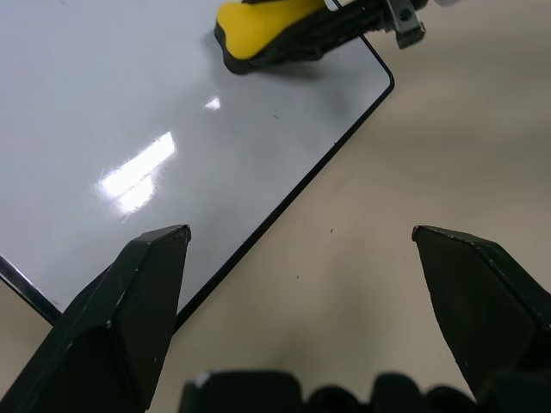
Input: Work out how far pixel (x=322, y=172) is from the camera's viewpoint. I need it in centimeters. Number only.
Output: 20.8
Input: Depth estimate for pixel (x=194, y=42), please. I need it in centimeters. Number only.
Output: 19.0
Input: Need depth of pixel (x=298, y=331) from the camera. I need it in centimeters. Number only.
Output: 15.4
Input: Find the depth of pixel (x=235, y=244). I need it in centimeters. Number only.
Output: 16.7
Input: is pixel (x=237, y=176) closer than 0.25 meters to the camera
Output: yes
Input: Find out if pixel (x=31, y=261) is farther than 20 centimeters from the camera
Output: no
